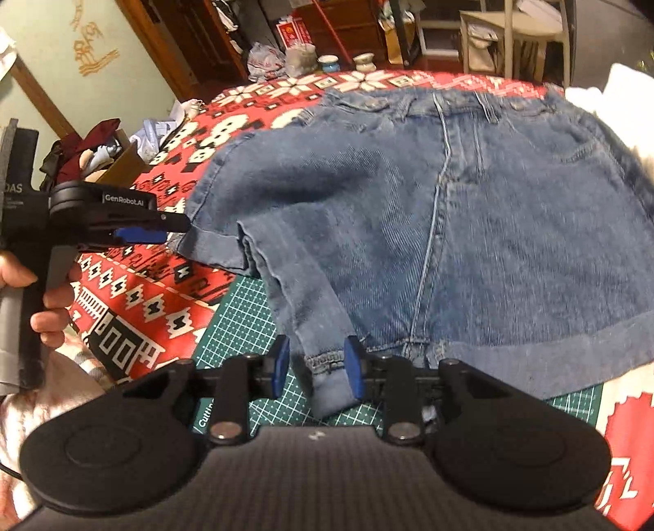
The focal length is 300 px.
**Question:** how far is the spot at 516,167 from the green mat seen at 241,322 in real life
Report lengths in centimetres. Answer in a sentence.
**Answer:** The green mat seen at 241,322 and the spot at 516,167 sit about 26.5 cm from each other.

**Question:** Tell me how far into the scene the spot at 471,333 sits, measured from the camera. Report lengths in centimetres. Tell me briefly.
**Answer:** The spot at 471,333 sits 16.3 cm from the camera.

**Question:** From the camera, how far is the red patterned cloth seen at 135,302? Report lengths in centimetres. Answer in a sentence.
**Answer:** In this image, the depth of the red patterned cloth seen at 135,302 is roughly 28.0 cm.

